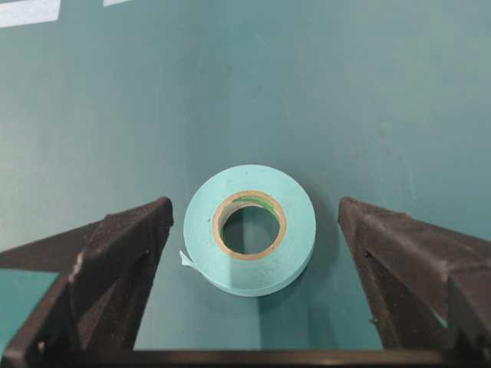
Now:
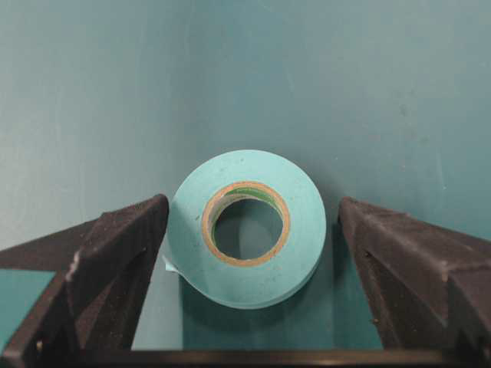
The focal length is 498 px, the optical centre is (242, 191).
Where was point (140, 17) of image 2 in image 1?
[159, 53]
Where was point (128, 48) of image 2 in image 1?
[149, 79]
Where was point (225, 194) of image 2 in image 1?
[232, 201]
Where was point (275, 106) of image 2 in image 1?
[273, 129]
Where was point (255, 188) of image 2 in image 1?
[257, 197]
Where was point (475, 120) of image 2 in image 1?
[441, 141]
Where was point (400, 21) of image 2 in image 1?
[379, 58]
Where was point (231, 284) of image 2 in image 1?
[237, 275]
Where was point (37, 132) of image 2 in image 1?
[71, 149]
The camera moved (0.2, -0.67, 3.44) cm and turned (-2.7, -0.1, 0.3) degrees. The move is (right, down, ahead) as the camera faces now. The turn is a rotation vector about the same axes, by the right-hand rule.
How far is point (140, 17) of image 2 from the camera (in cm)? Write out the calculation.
Same point in image 1: (159, 53)
Lens distortion: small
With the camera's turn undone = (159, 53) rotated by (2.7, 0.1, -0.3) degrees = (158, 28)
Parallax in x = 158 - 140 = 18 px
Pixels from centre = 158 - 242 = -84 px
Depth = (focal length × move right - pixels from centre × move ahead) / parallax = (498 × 0.2 - (-84) × 3.44) / 18 = (99.6 - (-288.96)) / 18 = 388.56 / 18 = 21.6 cm
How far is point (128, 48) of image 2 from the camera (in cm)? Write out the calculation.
Same point in image 1: (149, 79)
Lens distortion: small
With the camera's turn undone = (149, 79) rotated by (2.7, 0.1, -0.3) degrees = (148, 55)
Parallax in x = 148 - 128 = 20 px
Pixels from centre = 148 - 242 = -94 px
Depth = (focal length × move right - pixels from centre × move ahead) / parallax = (498 × 0.2 - (-94) × 3.44) / 20 = (99.6 - (-323.36)) / 20 = 422.96 / 20 = 21.1 cm
